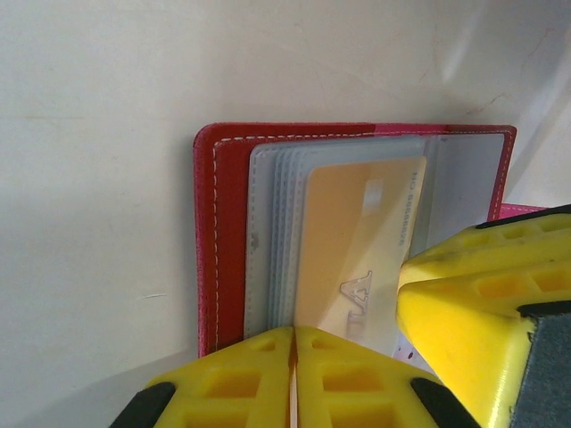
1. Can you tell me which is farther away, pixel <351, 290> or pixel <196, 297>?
pixel <351, 290>
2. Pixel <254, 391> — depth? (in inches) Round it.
3 inches
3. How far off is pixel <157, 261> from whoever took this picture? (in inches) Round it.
3 inches
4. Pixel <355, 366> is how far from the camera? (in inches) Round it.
3 inches
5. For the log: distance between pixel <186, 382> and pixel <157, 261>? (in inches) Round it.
1 inch
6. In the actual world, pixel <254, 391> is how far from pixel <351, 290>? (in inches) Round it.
2 inches
